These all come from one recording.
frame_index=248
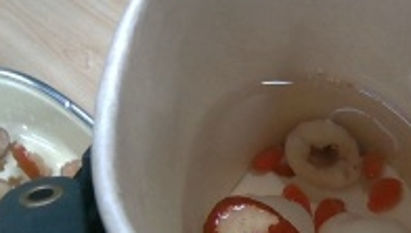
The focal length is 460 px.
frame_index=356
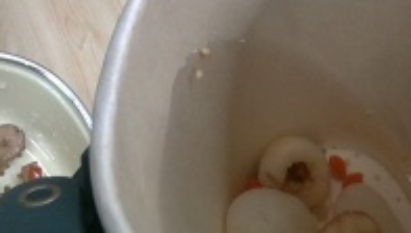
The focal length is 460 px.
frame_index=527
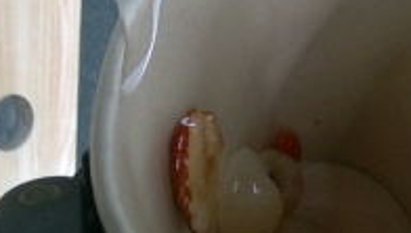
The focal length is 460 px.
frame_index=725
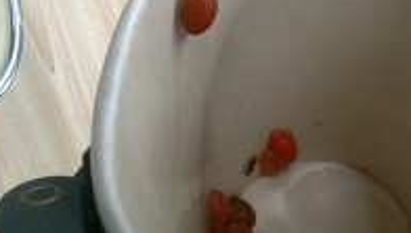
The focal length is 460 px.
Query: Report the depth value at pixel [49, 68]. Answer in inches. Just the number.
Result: 12.9
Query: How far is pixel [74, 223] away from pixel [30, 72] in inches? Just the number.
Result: 10.7
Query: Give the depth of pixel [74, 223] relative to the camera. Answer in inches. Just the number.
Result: 2.7
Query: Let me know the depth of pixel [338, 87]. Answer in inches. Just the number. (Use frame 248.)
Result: 5.3
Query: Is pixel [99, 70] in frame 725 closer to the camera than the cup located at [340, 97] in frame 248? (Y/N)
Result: N.
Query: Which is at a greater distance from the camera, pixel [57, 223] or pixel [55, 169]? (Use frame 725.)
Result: pixel [55, 169]
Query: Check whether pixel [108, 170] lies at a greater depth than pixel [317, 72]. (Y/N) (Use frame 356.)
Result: N.
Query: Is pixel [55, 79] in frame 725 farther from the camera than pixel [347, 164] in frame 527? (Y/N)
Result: Y.
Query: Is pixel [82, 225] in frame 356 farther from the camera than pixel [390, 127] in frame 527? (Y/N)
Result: N.
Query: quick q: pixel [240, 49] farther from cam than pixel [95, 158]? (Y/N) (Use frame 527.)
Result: Y.
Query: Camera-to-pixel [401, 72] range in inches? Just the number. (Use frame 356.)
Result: 4.4
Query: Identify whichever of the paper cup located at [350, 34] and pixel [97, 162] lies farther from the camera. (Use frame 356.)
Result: paper cup located at [350, 34]
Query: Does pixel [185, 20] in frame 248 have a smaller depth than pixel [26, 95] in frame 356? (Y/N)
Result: Y.
